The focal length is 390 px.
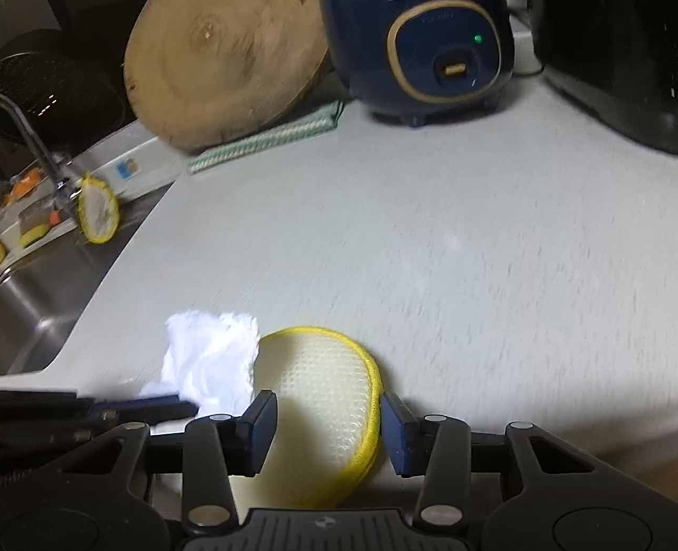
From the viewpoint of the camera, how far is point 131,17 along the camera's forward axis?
1.798 ft

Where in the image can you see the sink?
(19,314)

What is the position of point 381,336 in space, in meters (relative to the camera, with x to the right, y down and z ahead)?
(0.023, 0.032, 0.207)

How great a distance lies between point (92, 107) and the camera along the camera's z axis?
0.595 meters

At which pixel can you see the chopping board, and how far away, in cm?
[225, 49], 50.0 cm

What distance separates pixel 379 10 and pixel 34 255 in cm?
88.4

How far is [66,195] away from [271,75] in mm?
432

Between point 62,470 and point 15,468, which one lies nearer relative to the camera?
point 62,470

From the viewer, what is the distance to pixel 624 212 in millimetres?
218

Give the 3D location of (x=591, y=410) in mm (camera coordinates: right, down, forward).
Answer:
(108, 55, 136)

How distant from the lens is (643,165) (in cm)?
25.1

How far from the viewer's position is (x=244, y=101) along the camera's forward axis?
531 mm

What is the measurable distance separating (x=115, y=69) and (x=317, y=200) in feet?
1.706

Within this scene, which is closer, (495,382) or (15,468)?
(15,468)

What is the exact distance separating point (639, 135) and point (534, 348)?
26.0cm

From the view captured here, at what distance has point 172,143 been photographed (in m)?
0.597

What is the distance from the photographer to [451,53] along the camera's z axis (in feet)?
1.068

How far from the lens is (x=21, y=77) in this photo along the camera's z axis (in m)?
0.465

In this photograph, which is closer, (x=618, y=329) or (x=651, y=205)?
(x=618, y=329)
